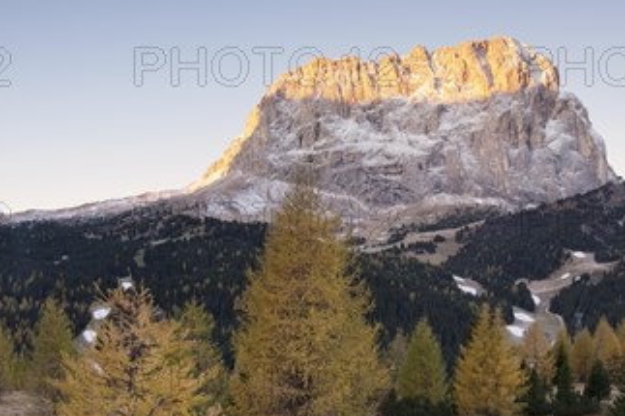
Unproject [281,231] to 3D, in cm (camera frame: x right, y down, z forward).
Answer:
(-111, 89, 2469)

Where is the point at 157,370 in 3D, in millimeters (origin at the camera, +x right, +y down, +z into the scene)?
(-2076, 2194, 9056)

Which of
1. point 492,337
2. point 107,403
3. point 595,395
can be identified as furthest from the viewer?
point 595,395

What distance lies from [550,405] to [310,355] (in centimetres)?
3948

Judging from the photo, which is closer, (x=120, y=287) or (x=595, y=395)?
(x=120, y=287)

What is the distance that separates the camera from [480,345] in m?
49.1

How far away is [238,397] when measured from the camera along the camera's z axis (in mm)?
24048

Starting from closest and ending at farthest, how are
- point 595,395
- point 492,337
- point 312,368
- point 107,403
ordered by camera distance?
point 107,403 < point 312,368 < point 492,337 < point 595,395

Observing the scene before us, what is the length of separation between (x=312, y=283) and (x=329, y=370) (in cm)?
315

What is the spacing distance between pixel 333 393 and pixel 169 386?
1570 centimetres

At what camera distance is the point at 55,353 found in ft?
170

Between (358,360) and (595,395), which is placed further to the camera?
(595,395)

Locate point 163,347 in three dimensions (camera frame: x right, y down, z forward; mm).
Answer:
(-1939, 1828, 8815)

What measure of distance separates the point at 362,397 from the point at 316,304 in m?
4.32

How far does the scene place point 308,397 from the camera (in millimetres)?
24115

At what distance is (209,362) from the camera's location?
4059 centimetres

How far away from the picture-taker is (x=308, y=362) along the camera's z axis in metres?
23.3

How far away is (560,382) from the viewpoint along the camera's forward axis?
58.8 metres

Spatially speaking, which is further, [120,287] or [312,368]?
[312,368]

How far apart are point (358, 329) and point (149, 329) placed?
16561mm

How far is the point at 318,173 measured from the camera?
25938 millimetres

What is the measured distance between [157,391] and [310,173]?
58.8 feet

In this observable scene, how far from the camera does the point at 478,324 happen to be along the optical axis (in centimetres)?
5053
